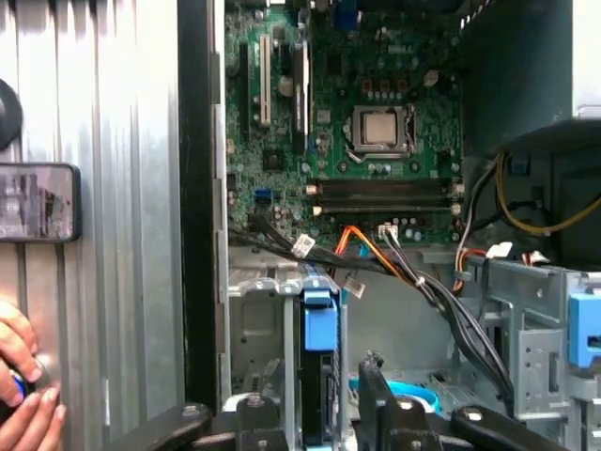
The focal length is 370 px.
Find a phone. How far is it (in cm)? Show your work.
Pixel: (38, 201)
Edges: (40, 163), (40, 241)
Span in the image = 241 - 163 = 78 px
Actual span ~ 7.9 cm
Distance from the camera = focal length * actual span / span in the image = 370 * 7.9 / 78 = 37.5 cm
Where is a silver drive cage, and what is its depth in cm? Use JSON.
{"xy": [265, 329], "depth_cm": 39.4}
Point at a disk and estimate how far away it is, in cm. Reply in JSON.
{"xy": [318, 357], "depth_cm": 24.7}
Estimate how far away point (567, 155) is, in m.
0.382
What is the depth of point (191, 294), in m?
0.219
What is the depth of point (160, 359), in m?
0.391
